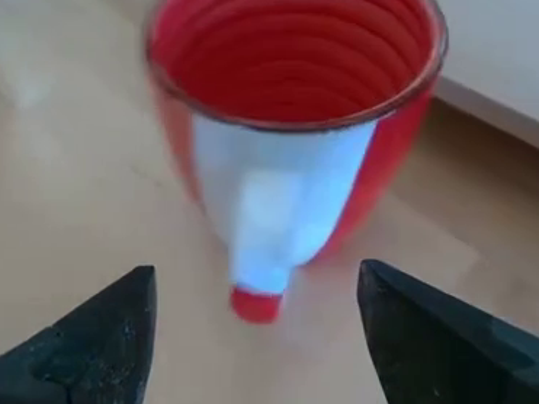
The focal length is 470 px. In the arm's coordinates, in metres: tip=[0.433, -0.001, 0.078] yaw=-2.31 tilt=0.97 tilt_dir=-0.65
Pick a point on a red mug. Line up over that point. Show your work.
Red mug: pixel (295, 37)
Going straight down, the gripper lands at: (270, 385)
Gap right in the image ≈ 0.019 m
Gap up in the image ≈ 0.104 m
Image right, in the arm's axes = (cos(yaw), sin(yaw)) = (cos(-2.31), sin(-2.31)) = (-0.674, -0.739)
Image up, in the arm's axes = (-sin(yaw), cos(yaw)) = (0.739, -0.674)
Move = gap right × image right + gap up × image up = 0.019 × (-0.674, -0.739) + 0.104 × (0.739, -0.674) = (0.064, -0.084) m
Target = tip + move = (0.433, -0.001) + (0.064, -0.084) = (0.497, -0.085) m
Distance to move = √(0.064² + (-0.084)²) = 0.106 m
Lined up already (within 0.02 m)? 0.106 ≥ 0.02, so no
